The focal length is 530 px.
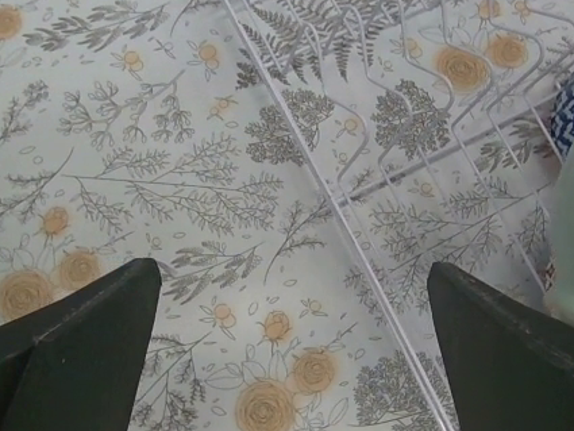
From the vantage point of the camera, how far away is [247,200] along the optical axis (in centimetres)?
38.1

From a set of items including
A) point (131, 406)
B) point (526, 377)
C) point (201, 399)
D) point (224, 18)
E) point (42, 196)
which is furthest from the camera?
point (224, 18)

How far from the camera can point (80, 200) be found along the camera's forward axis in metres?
0.381

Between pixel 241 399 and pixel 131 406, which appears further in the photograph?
pixel 241 399

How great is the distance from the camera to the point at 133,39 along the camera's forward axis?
1.328 feet

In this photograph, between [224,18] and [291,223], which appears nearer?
[291,223]

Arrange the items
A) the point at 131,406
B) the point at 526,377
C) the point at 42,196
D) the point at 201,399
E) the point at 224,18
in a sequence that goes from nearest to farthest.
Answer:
the point at 526,377 → the point at 131,406 → the point at 201,399 → the point at 42,196 → the point at 224,18

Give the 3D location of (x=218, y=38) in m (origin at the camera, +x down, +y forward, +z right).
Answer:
(-0.136, 0.406, -0.053)

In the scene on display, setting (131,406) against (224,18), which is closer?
(131,406)

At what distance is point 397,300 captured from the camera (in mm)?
369

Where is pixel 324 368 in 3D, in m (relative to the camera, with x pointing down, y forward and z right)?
(0.103, 0.360, 0.026)

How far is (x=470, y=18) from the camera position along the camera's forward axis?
410mm

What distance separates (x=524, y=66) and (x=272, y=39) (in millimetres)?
197

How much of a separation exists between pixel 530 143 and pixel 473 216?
7.3cm

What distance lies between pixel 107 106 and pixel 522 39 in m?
0.323

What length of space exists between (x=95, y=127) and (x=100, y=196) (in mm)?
53

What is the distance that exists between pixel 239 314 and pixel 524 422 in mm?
288

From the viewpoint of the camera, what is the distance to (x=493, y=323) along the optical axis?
0.335 feet

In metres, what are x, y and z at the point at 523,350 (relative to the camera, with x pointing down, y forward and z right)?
(0.023, 0.089, 0.040)

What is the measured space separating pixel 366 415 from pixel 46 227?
257mm

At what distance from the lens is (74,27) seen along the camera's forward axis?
40.7 cm

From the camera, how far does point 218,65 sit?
1.316 ft

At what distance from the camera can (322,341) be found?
0.363 metres
